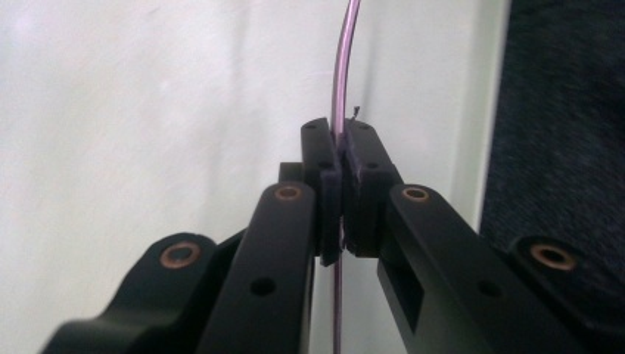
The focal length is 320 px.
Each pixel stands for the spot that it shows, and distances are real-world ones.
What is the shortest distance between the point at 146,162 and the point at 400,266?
128 mm

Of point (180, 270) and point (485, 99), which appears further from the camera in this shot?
point (485, 99)

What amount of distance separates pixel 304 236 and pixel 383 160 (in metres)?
0.04

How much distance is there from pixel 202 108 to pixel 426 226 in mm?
126

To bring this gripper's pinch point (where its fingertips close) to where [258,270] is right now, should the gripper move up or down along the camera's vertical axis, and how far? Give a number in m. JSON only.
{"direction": "down", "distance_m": 0.021}

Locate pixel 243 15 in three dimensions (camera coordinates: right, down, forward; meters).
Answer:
(-0.035, -0.083, 0.163)

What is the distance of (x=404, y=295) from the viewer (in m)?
0.07

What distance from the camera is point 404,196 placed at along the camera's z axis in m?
0.08

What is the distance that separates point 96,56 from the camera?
0.15m

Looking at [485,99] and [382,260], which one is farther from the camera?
[485,99]

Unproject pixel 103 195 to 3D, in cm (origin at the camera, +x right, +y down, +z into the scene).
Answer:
(-9.8, 0.8, 14.9)

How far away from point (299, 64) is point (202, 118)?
0.184ft

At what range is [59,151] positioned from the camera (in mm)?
149

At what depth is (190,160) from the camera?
15.4cm

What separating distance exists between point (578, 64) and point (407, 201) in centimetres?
16.5

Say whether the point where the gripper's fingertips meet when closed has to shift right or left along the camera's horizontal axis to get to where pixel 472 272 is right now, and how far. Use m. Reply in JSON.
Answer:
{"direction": "right", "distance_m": 0.024}

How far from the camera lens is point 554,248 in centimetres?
6.5

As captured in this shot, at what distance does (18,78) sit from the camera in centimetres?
14.9

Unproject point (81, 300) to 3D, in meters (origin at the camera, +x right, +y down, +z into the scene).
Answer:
(-0.104, 0.056, 0.144)

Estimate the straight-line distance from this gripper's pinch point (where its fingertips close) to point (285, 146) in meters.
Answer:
0.06

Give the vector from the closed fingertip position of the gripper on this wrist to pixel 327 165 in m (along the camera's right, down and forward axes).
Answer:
(0.000, 0.002, -0.019)

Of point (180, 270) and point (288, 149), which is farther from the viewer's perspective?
point (288, 149)

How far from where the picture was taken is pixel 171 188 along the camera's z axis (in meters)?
0.15

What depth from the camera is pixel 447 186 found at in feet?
0.54

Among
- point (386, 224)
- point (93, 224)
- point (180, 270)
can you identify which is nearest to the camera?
point (180, 270)

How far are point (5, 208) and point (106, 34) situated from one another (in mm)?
93

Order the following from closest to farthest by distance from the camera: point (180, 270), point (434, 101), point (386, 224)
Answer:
point (180, 270)
point (386, 224)
point (434, 101)
